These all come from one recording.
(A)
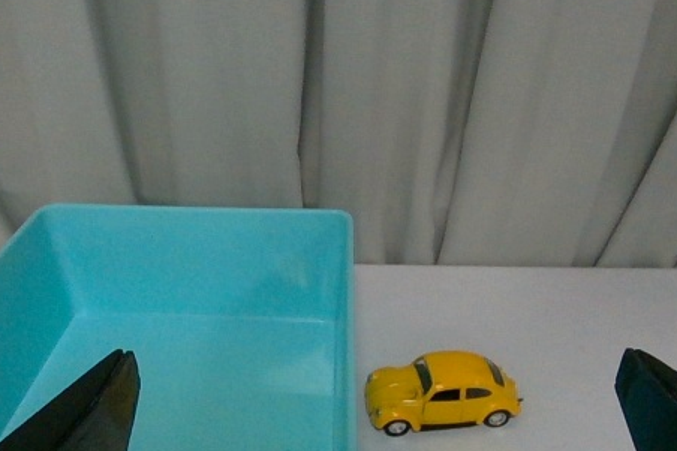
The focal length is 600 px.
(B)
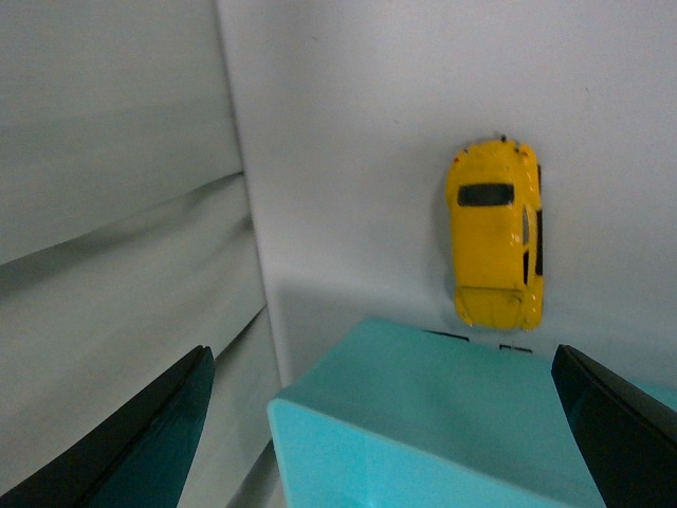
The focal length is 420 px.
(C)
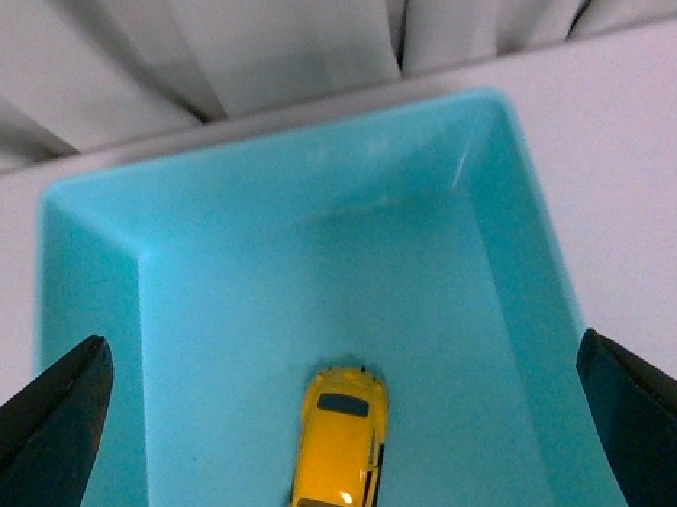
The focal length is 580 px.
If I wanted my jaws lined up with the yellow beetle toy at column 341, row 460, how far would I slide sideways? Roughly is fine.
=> For the yellow beetle toy at column 341, row 460: 2cm to the right.
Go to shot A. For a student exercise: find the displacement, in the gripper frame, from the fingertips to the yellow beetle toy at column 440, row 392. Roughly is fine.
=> 7cm to the right, 21cm down and 20cm forward, relative to the hand.
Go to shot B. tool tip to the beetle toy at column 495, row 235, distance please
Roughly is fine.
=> About 13cm straight-line.
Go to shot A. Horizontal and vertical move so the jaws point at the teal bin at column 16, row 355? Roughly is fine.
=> That's 22cm to the left and 22cm down.
